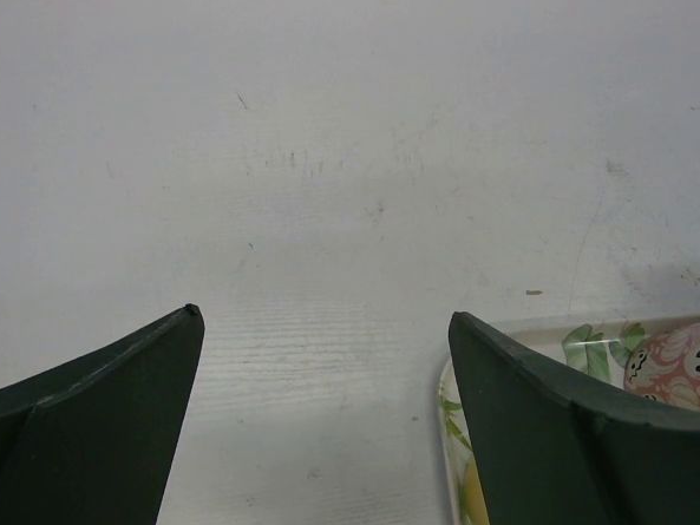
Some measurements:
Prompt: Determine whether the point at (240, 384) is positioned at a distance of less than 40 centimeters from the camera. Answer yes or no.
Response: yes

Prompt: Less than 22 centimeters from the camera: is that where the point at (604, 47) is? Answer yes or no.
Response: no

Prompt: Depth estimate for the point at (443, 172), please. Measure in centimeters.
Response: 35.1 centimeters

Prompt: Please tell me the depth of the point at (525, 229) as seen from the camera. Measure in centimeters.
Response: 34.5 centimeters

